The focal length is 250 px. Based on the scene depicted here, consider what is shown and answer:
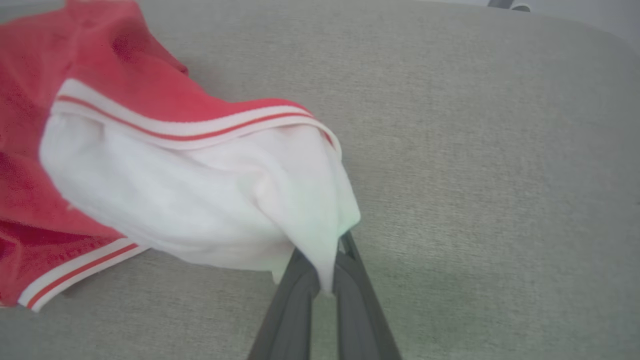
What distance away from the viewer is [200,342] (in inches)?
6.03

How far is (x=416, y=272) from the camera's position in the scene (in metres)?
0.160

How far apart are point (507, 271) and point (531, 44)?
23.9 centimetres

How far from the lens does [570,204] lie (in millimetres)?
176

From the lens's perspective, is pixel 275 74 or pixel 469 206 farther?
pixel 275 74

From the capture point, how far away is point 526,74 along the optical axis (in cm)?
22.8

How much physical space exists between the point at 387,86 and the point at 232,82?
0.137 metres

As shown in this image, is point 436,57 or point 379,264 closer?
point 379,264

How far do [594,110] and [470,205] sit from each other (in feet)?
0.546

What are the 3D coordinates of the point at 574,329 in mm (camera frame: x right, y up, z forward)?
(157, -92, 145)

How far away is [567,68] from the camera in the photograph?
0.769ft

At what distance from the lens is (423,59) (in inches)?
9.17

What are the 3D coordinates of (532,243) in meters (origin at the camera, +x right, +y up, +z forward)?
(0.144, -0.043, 0.165)

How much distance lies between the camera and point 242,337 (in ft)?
0.502

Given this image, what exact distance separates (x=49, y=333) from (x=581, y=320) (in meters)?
0.350

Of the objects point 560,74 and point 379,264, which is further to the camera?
point 560,74

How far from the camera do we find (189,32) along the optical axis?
0.848 ft
